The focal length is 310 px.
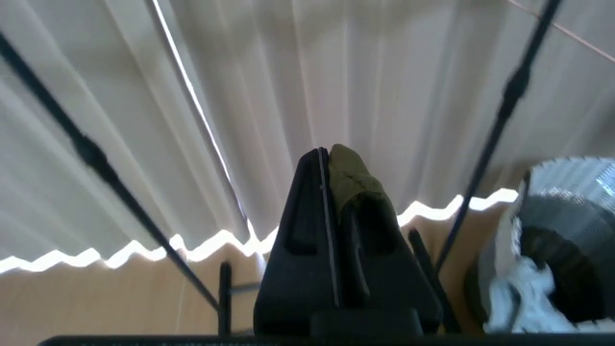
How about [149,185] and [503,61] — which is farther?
[149,185]

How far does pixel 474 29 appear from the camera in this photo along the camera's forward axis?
0.712 m

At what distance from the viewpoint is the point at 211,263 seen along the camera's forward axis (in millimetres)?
1214

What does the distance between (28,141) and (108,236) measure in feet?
1.581

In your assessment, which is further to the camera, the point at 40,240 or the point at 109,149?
the point at 40,240

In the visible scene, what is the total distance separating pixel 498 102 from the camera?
0.865 metres

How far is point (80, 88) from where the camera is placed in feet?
2.263

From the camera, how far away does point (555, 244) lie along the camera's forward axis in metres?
0.987

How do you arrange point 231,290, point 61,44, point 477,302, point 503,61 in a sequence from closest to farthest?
point 61,44, point 503,61, point 477,302, point 231,290

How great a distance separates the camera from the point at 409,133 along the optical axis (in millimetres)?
912

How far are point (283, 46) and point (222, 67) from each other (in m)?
0.152

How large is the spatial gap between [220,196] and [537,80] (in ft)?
3.212

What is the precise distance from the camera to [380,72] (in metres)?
0.781

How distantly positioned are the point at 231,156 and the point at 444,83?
0.610 m

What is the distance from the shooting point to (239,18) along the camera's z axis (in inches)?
25.20

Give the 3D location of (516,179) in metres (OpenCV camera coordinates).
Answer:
(0.791, 0.037, 1.152)

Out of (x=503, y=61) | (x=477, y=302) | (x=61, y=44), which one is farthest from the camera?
(x=477, y=302)

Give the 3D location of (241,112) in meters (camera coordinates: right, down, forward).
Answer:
(-0.166, -0.150, 0.825)

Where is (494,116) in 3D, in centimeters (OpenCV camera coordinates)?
(55.3, -15.3, 90.2)

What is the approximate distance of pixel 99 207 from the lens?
42.12 inches

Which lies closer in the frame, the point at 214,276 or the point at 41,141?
the point at 41,141

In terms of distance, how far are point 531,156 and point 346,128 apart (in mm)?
687

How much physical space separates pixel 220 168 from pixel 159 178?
7.47 inches
